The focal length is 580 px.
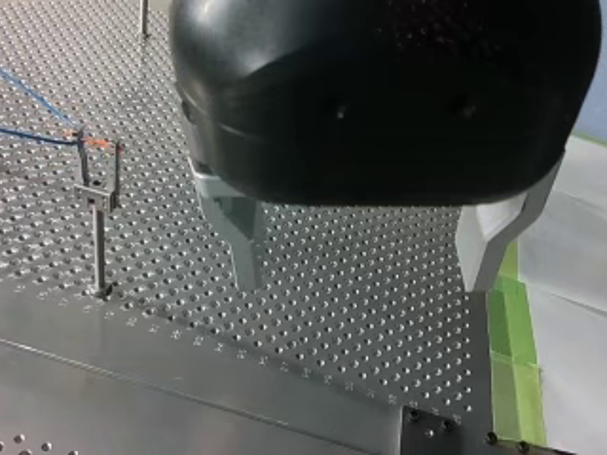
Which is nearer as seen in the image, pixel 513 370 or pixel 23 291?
pixel 23 291

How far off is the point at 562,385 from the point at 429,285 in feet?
0.540

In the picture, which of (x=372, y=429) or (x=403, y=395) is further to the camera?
(x=403, y=395)

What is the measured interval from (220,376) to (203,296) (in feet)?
0.291

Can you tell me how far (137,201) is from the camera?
62.5cm

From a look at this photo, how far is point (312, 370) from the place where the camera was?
0.514 m

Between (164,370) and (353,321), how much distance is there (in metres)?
0.189

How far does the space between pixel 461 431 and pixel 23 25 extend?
2.574 feet

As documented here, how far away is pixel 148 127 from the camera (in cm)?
72.8

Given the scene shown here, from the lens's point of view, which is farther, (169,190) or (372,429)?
(169,190)

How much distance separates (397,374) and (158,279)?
0.797 feet

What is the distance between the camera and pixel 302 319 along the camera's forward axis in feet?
1.821

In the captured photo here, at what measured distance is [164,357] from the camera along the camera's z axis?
491mm

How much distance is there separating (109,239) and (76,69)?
32.7cm

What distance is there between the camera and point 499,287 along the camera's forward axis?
0.657 metres

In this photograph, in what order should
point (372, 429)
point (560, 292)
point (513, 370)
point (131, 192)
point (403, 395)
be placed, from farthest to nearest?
point (560, 292) > point (131, 192) > point (513, 370) > point (403, 395) > point (372, 429)

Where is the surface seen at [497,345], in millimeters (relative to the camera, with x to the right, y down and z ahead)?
(200, 122, 588)

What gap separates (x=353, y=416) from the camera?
0.490 metres

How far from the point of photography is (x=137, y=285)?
0.541 metres

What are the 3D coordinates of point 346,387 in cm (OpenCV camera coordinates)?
(3.8, 14.2, 50.9)

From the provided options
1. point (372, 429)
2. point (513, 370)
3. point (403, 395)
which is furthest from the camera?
point (513, 370)

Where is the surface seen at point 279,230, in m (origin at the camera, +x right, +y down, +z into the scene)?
(-0.026, 0.003, 0.643)

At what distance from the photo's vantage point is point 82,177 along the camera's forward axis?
44.0 cm
